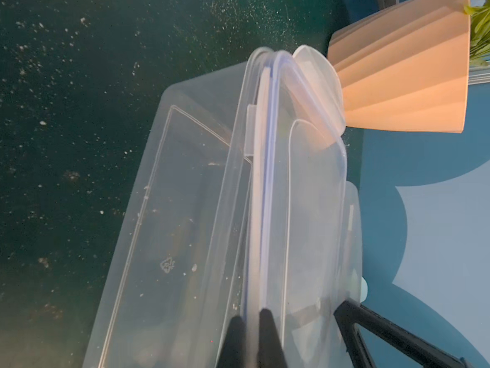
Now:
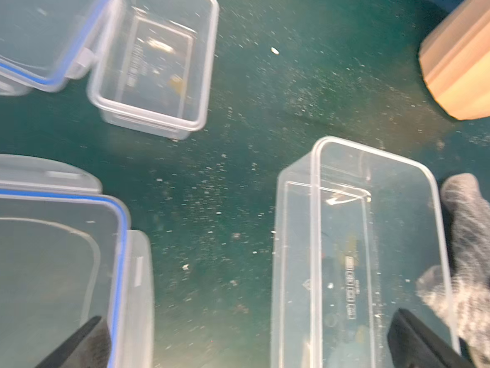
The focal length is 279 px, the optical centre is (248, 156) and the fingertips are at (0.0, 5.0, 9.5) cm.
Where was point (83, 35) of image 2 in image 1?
out of view
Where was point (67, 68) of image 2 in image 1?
out of view
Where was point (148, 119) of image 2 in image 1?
out of view
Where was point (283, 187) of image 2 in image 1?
[165, 111]
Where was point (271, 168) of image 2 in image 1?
[160, 80]
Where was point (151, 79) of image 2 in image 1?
out of view
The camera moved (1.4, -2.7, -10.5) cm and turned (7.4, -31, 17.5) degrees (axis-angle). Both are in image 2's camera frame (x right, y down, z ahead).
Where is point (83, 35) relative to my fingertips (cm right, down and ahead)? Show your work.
Same point in image 1: out of view, so can't triangulate
Depth by eye: about 24.2 cm
Right of the camera: about -14.4 cm
Down from the camera: about -9.9 cm
From the fingertips = (right, down, depth) - fingertips = (-14.4, -9.9, 24.2) - (0.0, 5.0, 9.5) = (-14.4, -14.9, 14.7) cm
Between the fingers? no
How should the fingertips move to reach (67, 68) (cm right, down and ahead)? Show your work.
Same point in image 1: out of view, so can't triangulate
Depth by eye: about 23.0 cm
Right of the camera: about -15.0 cm
Down from the camera: about -6.9 cm
From the fingertips = (right, down, depth) - fingertips = (-15.0, -6.9, 23.0) - (0.0, 5.0, 9.5) = (-15.0, -11.9, 13.5) cm
Between the fingers? no
